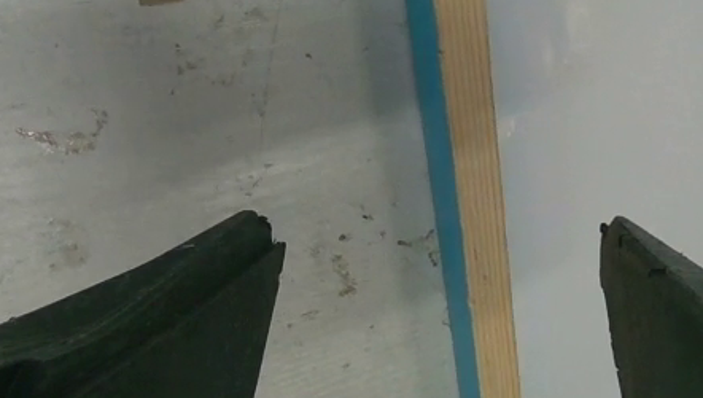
What is the depth value of the point at x=484, y=15 (inches)? Return JSON. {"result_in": 6.9}
Find the real distance, not the image one, between the point at x=304, y=152 and the point at x=503, y=347. I need it in inches. Return JSON. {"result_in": 3.7}
Say which is nearer to the lens: the point at x=400, y=327 or the point at x=123, y=282. Return JSON. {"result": "point at x=123, y=282"}
Work out how far the point at x=306, y=335 is from the camera's viewpoint. I need it in inches. Return JSON. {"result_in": 8.8}
